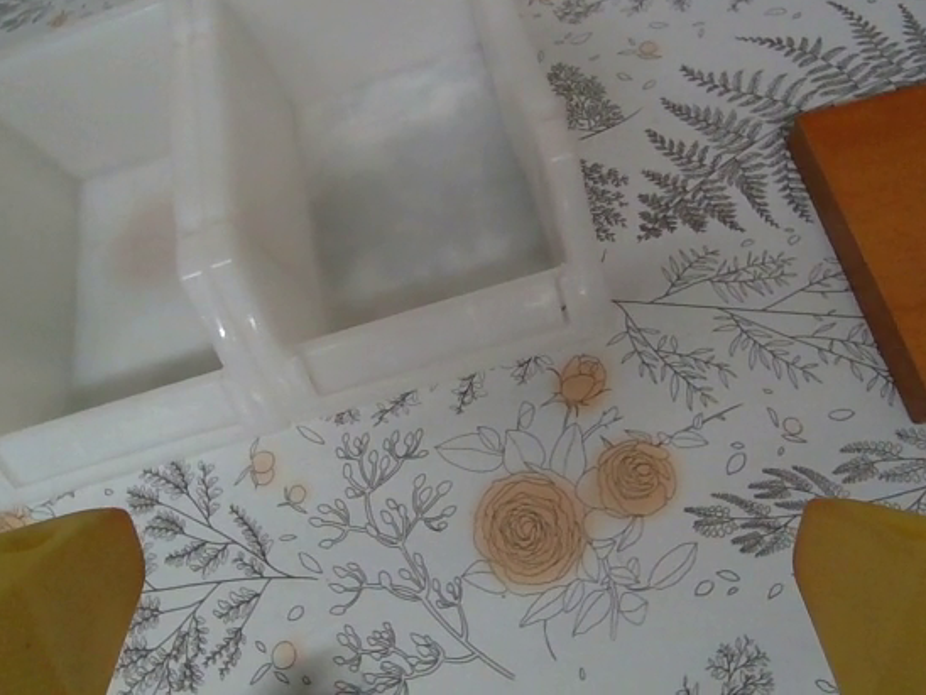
Q: Measure how far the white three-compartment plastic tray seen at (x=256, y=200) is from the gripper's fingertips.
A: approximately 17.6cm
